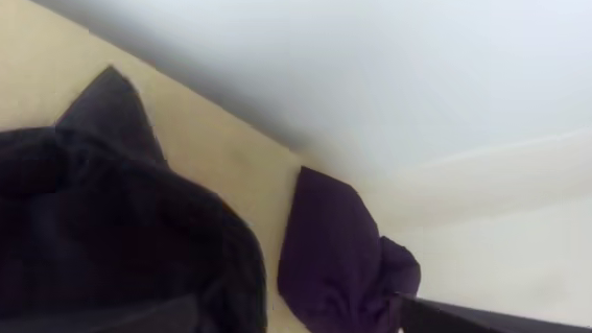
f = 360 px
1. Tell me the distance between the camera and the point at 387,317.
Roughly 38.6 centimeters.
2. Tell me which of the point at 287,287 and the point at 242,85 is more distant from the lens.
the point at 242,85
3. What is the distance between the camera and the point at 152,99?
Maybe 25.1 centimeters.
